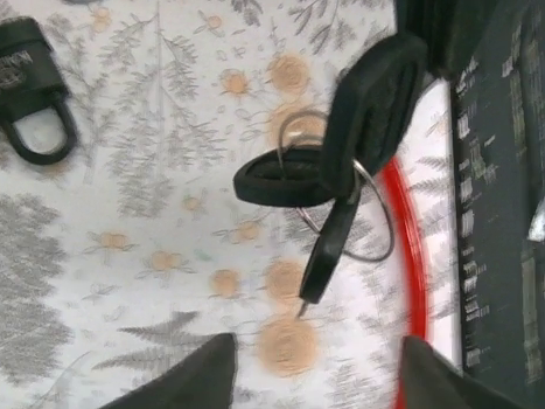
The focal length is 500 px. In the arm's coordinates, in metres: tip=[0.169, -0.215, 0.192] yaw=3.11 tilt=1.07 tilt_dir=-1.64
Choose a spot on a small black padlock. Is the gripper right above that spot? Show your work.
Small black padlock: pixel (15, 76)
Where the gripper would land: (300, 363)
Gap right in the picture ≈ -0.181 m
Gap up in the picture ≈ 0.171 m
Picture right, in the arm's axes = (cos(yaw), sin(yaw)) = (cos(3.11), sin(3.11)) = (-1.000, 0.032)
Picture up, in the arm's axes = (-sin(yaw), cos(yaw)) = (-0.032, -1.000)
Move = gap right × picture right + gap up × picture up = -0.181 × (-1.000, 0.032) + 0.171 × (-0.032, -1.000) = (0.176, -0.177) m
New position = tip + move = (0.169, -0.215) + (0.176, -0.177) = (0.345, -0.392) m
Length of the move = √(0.176² + (-0.177)²) = 0.250 m
Lined up (within 0.02 m)? 0.250 ≥ 0.02, so no
